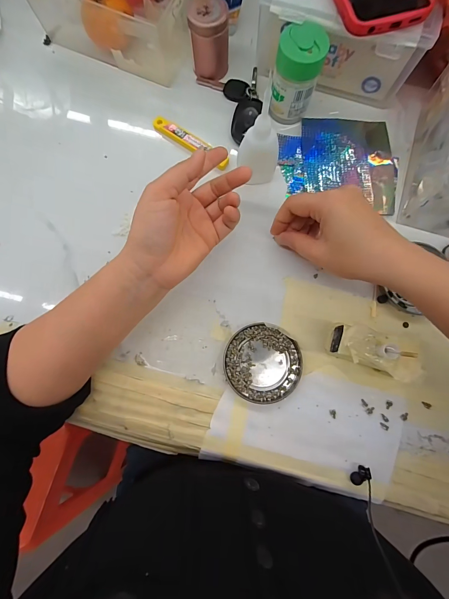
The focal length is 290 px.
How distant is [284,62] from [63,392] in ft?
1.257

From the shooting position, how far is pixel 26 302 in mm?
321

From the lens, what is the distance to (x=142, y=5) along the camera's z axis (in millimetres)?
365

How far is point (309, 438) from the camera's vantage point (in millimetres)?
293

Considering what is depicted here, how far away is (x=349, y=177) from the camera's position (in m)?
0.338

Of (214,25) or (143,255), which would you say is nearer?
(143,255)

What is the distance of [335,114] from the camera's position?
1.171ft

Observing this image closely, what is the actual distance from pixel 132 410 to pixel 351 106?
438 mm

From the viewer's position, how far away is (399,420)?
294mm

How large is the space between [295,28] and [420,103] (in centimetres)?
18.8

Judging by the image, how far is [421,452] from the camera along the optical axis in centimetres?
29.0

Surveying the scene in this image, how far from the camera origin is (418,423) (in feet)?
0.968

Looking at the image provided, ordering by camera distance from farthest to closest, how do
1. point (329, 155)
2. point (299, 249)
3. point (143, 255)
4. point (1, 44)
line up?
1. point (1, 44)
2. point (329, 155)
3. point (299, 249)
4. point (143, 255)

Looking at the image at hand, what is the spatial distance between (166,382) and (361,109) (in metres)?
0.399

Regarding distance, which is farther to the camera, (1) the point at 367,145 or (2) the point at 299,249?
(1) the point at 367,145

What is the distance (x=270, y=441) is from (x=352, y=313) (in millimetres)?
160

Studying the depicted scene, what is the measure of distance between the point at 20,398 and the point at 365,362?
30.5 cm

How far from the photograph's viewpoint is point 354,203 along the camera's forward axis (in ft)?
0.786

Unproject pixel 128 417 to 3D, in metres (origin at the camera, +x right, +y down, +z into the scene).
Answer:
(-0.097, 0.120, 0.293)

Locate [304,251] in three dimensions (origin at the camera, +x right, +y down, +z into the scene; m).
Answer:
(0.077, -0.046, 0.277)

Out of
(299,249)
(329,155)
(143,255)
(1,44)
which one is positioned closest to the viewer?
(143,255)

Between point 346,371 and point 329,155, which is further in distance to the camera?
point 329,155

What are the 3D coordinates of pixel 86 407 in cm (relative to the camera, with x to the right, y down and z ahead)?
(-14.0, 11.0, 29.2)
